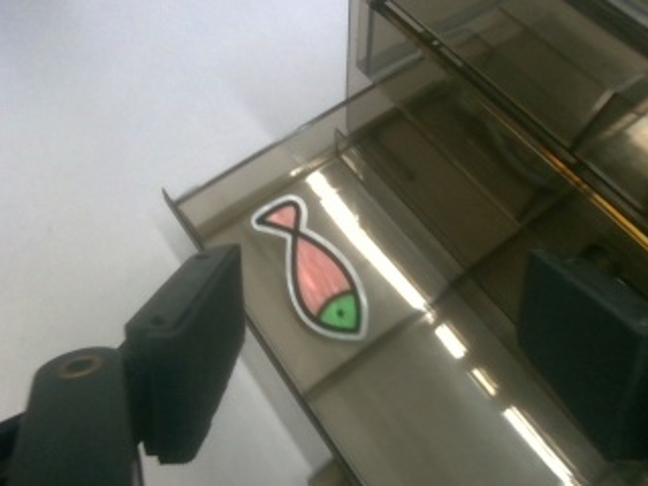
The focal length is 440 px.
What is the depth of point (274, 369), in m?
0.150
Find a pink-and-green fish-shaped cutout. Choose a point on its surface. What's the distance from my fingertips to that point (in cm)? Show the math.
Where the fingertips would meet: at (376, 268), depth ≈ 11.2 cm
Pink-and-green fish-shaped cutout: at (325, 288), depth ≈ 16.2 cm
Ahead = object depth - fingertip depth = 16.2 - 11.2 = 5.0 cm
Right of the fingertips ≈ -1.5 cm
Down from the fingertips ≈ 1.0 cm
Distance = √(ahead² + right² + down²) = √(5.0² + (-1.5)² + 1.0²) = 5.3 cm
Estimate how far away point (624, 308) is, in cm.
6.8
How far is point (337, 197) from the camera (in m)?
0.179
